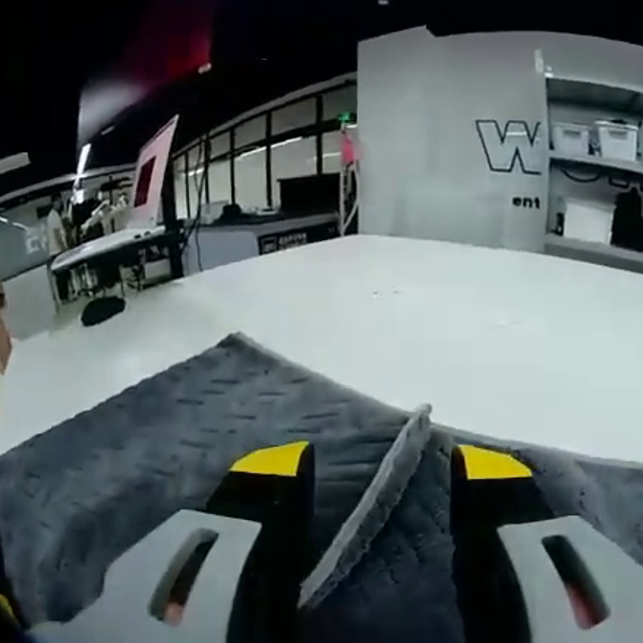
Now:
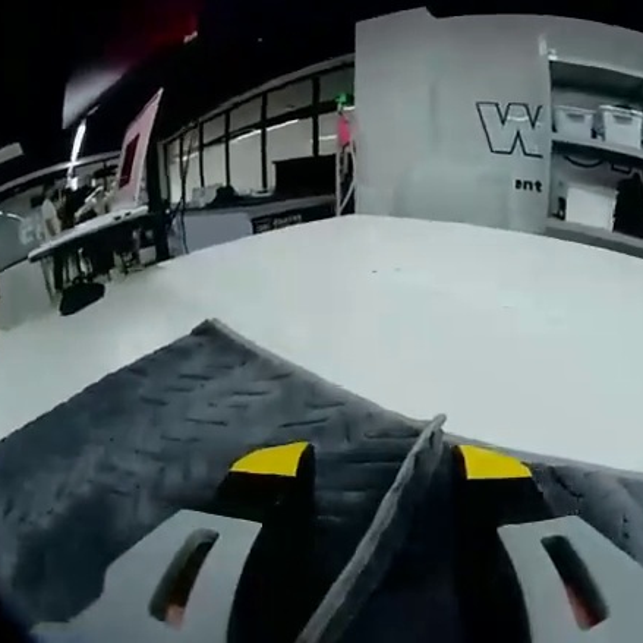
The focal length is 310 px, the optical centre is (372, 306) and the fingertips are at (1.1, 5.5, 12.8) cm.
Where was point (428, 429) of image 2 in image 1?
[416, 416]
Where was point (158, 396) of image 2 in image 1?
[193, 396]
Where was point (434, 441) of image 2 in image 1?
[422, 426]
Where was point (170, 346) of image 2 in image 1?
[201, 355]
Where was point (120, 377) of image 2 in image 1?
[156, 381]
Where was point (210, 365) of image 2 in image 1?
[237, 371]
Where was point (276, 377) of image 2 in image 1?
[295, 381]
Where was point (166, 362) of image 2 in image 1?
[197, 369]
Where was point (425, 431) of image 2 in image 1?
[413, 418]
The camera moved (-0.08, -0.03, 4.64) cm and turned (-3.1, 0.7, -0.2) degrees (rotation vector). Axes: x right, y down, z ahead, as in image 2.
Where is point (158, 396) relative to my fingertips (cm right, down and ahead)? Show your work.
Same point in image 1: (193, 396)
Lens distortion: too large to triangulate
Estimated depth: about 17.1 cm
Right of the camera: about -14.8 cm
Down from the camera: about 6.2 cm
Offset = (right, down, depth) - fingertips = (-14.8, 6.2, 17.1) - (1.1, 5.5, 12.8) = (-15.9, 0.7, 4.3) cm
Between the fingers? no
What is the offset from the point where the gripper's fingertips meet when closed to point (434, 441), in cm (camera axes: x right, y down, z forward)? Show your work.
Same point in image 1: (422, 426)
Lens distortion: small
Corrected for the turn = (422, 426) rotated by (3.1, -0.7, 0.2) degrees = (417, 407)
Parallax in y = 407 - 441 = -34 px
Pixels from centre = 407 - 306 = 101 px
Depth = (focal length * move down - pixels from centre * move ahead) / parallax = (310 * (-0.03) - 101 * 4.64) / (-34) = (-9.3 - 468.64) / (-34) = -477.94 / (-34) = 14.1 cm
Right of the camera: about 3.1 cm
Down from the camera: about 6.7 cm
Offset = (right, down, depth) - fingertips = (3.1, 6.7, 14.1) - (1.1, 5.5, 12.8) = (2.0, 1.2, 1.3) cm
Between the fingers? maybe
